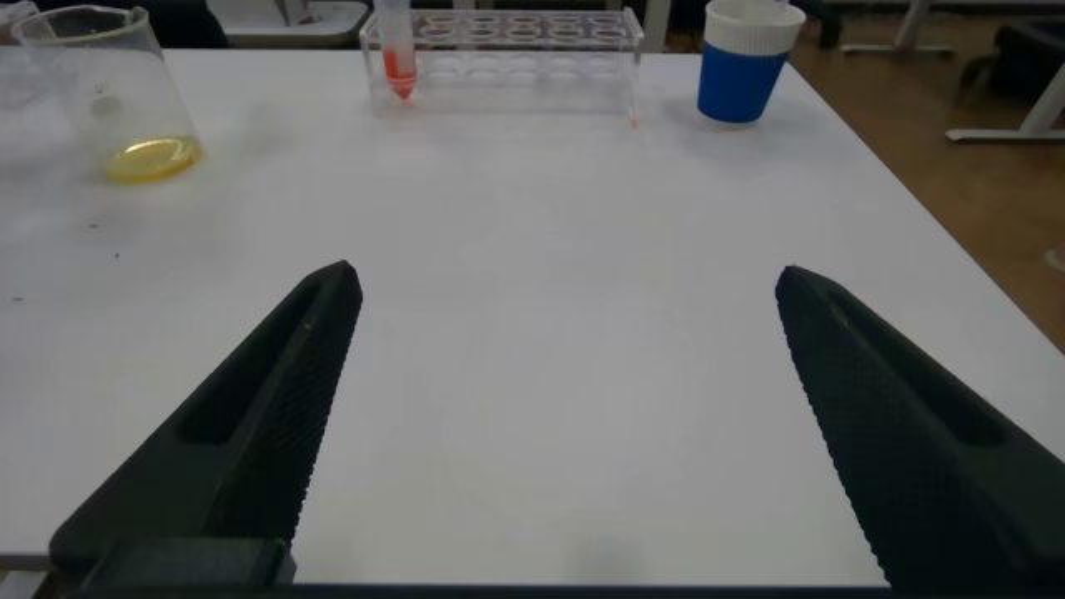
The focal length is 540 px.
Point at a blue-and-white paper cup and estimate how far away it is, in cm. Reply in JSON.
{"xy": [752, 25], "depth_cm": 41.5}
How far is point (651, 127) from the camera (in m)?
0.49
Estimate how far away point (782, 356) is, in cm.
29.7
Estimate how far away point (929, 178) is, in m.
1.82
